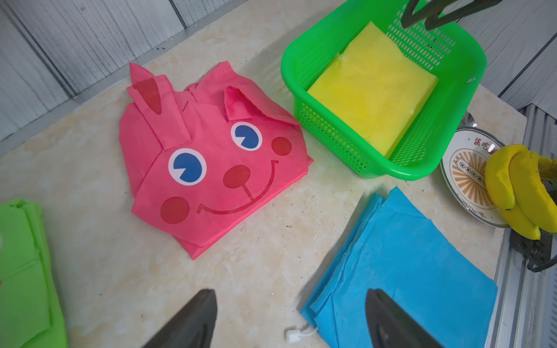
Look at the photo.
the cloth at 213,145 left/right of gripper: left
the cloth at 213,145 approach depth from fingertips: 22.5cm
